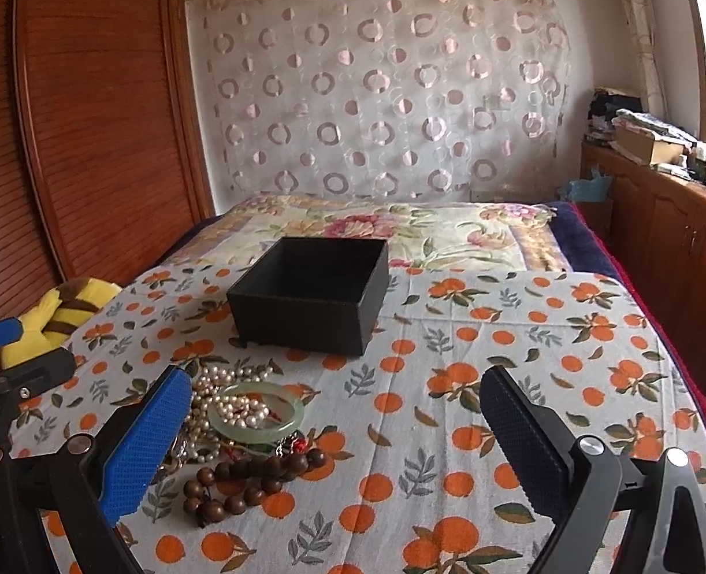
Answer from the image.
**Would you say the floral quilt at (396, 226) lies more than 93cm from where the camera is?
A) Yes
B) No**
A

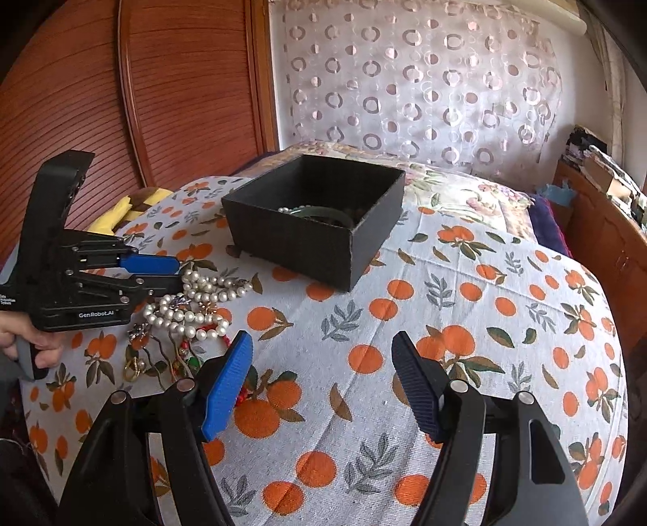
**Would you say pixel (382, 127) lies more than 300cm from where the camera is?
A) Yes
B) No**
B

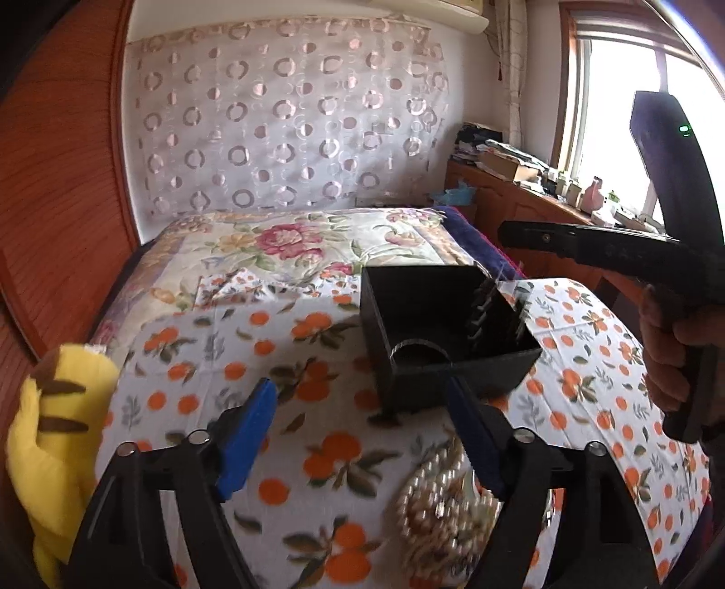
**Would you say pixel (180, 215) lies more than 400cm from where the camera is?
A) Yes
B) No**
B

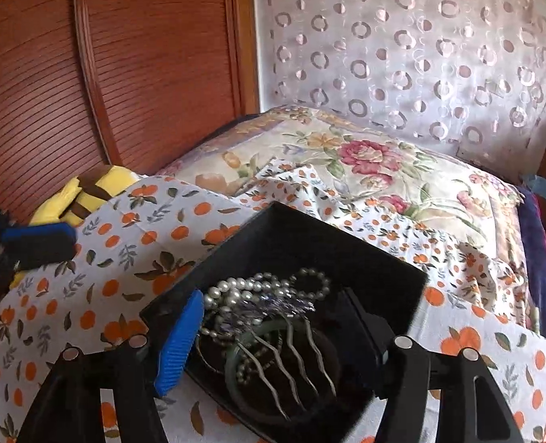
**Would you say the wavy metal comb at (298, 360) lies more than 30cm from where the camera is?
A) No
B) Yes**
A

